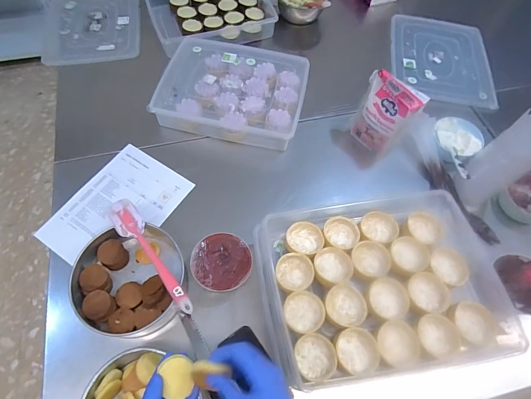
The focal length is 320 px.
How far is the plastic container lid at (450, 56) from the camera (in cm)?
96.8
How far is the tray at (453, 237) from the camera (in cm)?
56.4
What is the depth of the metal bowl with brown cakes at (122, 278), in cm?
61.4
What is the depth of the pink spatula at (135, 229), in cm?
59.0
